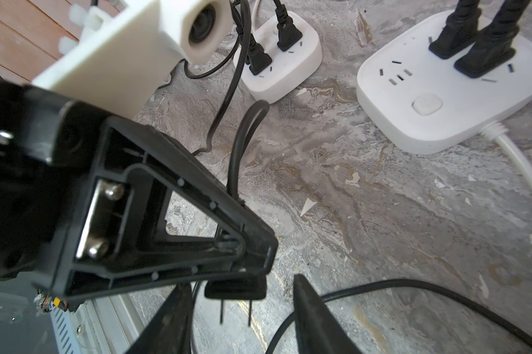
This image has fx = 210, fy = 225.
> so is the black plug located at [459, 32] left of the tool tip or what
True or false?
false
> Tell me the distance between the camera and the black plug located at [459, 32]. I need it in cm. Roughly is fine. Digits only.
16
